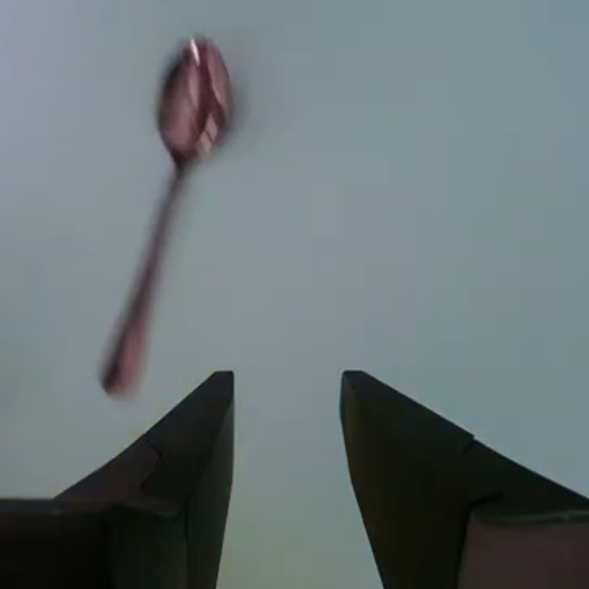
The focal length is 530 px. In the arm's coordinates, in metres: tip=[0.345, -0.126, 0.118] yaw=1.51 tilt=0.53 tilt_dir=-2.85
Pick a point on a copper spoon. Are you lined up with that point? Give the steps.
Copper spoon: pixel (193, 108)
Spot straight below the gripper: (319, 385)
Offset right in the picture: about -0.054 m
Offset up in the picture: about 0.126 m
Picture right, in the arm's axes = (cos(yaw), sin(yaw)) = (cos(1.51), sin(1.51)) = (0.061, 0.998)
Picture up, in the arm's axes = (-sin(yaw), cos(yaw)) = (-0.998, 0.061)
Move = offset right * picture right + offset up * picture up = -0.054 * (0.061, 0.998) + 0.126 * (-0.998, 0.061) = (-0.129, -0.046) m
New position = tip + move = (0.345, -0.126) + (-0.129, -0.046) = (0.216, -0.172) m
Length of the move = sqrt((-0.129)^2 + (-0.046)^2) = 0.137 m
Lined up (within 0.02 m)? 0.137 >= 0.02, so no
